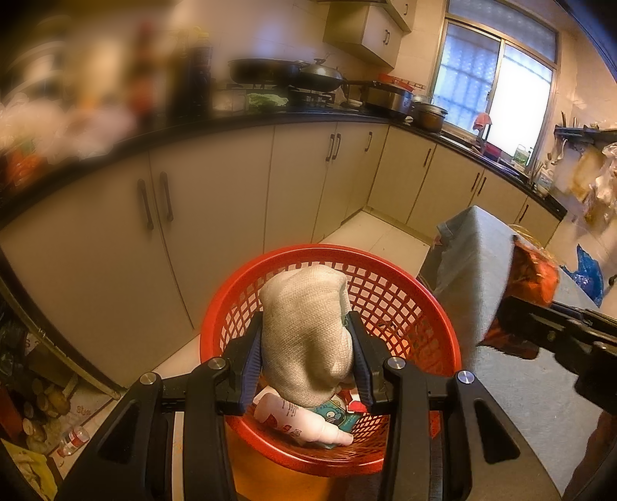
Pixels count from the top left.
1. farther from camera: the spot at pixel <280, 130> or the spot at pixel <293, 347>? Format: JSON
{"value": "spot at pixel <280, 130>"}
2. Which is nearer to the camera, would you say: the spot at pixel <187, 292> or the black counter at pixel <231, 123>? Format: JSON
{"value": "black counter at pixel <231, 123>"}
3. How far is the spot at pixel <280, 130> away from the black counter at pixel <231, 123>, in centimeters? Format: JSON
{"value_cm": 20.1}
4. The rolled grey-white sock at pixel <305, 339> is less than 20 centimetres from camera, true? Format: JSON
{"value": true}
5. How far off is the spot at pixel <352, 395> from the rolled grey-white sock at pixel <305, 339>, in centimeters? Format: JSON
{"value_cm": 16.1}
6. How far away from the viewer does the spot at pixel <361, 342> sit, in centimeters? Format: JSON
{"value_cm": 8.9}
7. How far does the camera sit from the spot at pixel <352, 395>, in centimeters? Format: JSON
{"value_cm": 19.9}
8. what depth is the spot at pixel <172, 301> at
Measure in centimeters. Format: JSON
{"value_cm": 63.4}
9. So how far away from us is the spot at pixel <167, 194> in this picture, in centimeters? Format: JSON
{"value_cm": 45.2}
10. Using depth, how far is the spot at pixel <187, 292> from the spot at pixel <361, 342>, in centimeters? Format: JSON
{"value_cm": 71.9}
